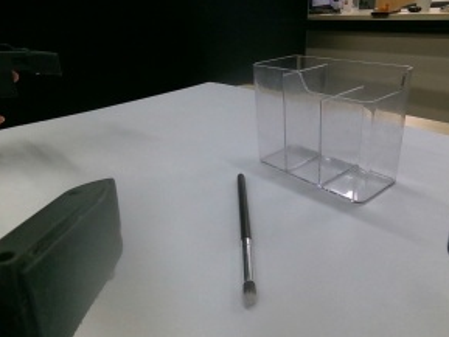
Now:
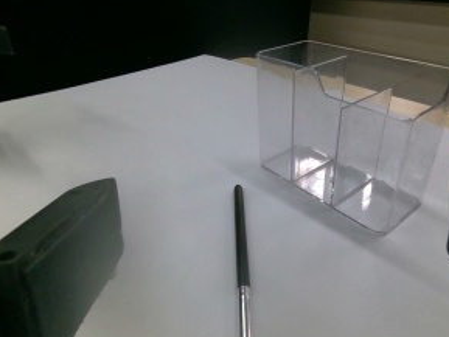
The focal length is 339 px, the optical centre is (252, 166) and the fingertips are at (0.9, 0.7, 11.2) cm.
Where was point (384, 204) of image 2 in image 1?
[362, 182]
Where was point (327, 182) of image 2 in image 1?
[315, 170]
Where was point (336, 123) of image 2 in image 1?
[318, 118]
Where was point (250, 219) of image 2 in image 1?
[252, 197]
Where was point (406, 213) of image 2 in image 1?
[381, 188]
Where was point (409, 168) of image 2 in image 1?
[380, 151]
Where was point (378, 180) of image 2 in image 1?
[358, 166]
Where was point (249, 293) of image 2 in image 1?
[252, 245]
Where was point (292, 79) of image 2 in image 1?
[281, 82]
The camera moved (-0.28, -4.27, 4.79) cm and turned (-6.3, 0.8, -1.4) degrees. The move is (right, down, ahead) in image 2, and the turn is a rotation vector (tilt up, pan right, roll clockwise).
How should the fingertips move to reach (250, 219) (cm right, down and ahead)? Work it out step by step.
In image 1: (252, 197)
Lens distortion: small
With the camera's turn undone = (252, 197) rotated by (6.3, -0.8, 1.4) degrees = (247, 160)
Parallax in y = 160 − 219 = -59 px
Pixels from centre = 160 − 166 = -6 px
Depth = (focal length × move down − pixels from centre × move ahead) ÷ parallax = (339 × (-4.27) − (-6) × 4.79) ÷ (-59) = (-1447.53 − (-28.74)) ÷ (-59) = -1418.79 ÷ (-59) = 24.0 cm
Right of the camera = (x − centre x) × depth ÷ focal length = (250 − 252) × 24.0 ÷ 339 = -0.1 cm
Down from the camera = (y − centre y) × depth ÷ focal length = (219 − 166) × 24.0 ÷ 339 = 3.8 cm
Offset = (right, down, depth) − fingertips = (-0.1, 3.8, 24.0) − (0.9, 0.7, 11.2) = (-1.0, 3.1, 12.8) cm
Between the fingers? no
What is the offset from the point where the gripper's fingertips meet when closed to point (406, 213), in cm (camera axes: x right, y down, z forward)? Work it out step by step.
In image 1: (381, 188)
Lens distortion: small
With the camera's turn undone = (381, 188) rotated by (6.3, -0.8, 1.4) degrees = (375, 154)
Parallax in y = 154 − 213 = -59 px
Pixels from centre = 154 − 166 = -12 px
Depth = (focal length × move down − pixels from centre × move ahead) ÷ parallax = (339 × (-4.27) − (-12) × 4.79) ÷ (-59) = (-1447.53 − (-57.48)) ÷ (-59) = -1390.05 ÷ (-59) = 23.6 cm
Right of the camera = (x − centre x) × depth ÷ focal length = (406 − 252) × 23.6 ÷ 339 = 10.7 cm
Down from the camera = (y − centre y) × depth ÷ focal length = (213 − 166) × 23.6 ÷ 339 = 3.3 cm
Offset = (right, down, depth) − fingertips = (10.7, 3.3, 23.6) − (0.9, 0.7, 11.2) = (9.8, 2.6, 12.4) cm
Between the fingers? no
